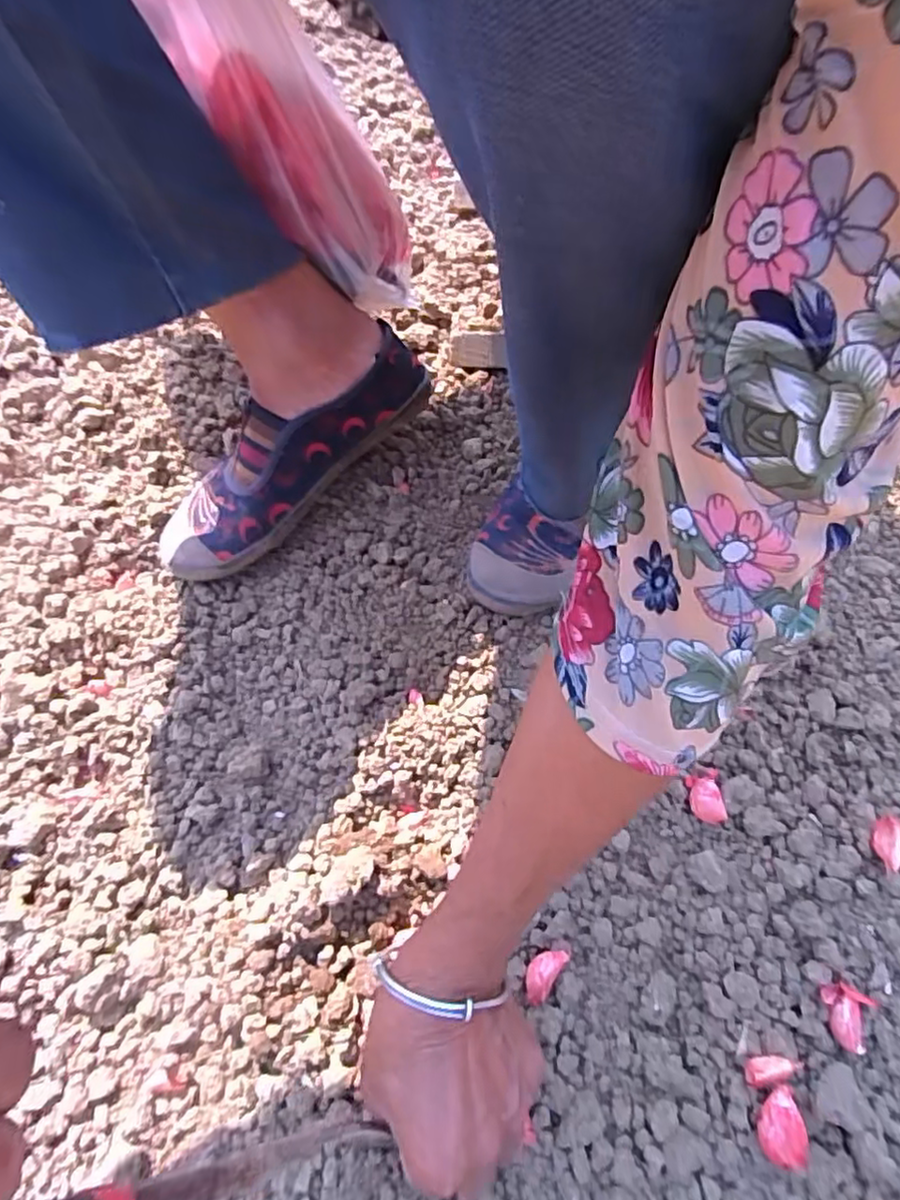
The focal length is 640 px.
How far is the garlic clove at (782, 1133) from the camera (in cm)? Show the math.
Endpoints: (772, 1089), (802, 1170)
True span ≈ 4.4 cm
Span in the image = sqrt((802 - 772)^2 + (1170 - 1089)^2) = 86 px
Distance from the camera = focal length * true span / span in the image = 640 * 4.4 / 86 = 32.7 cm
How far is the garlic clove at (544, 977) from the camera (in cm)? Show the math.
Endpoints: (562, 949), (529, 1004)
True span ≈ 3.7 cm
Span in the image = sqrt((562 - 529)^2 + (1004 - 949)^2) = 64 px
Distance from the camera = focal length * true span / span in the image = 640 * 3.7 / 64 = 37.0 cm
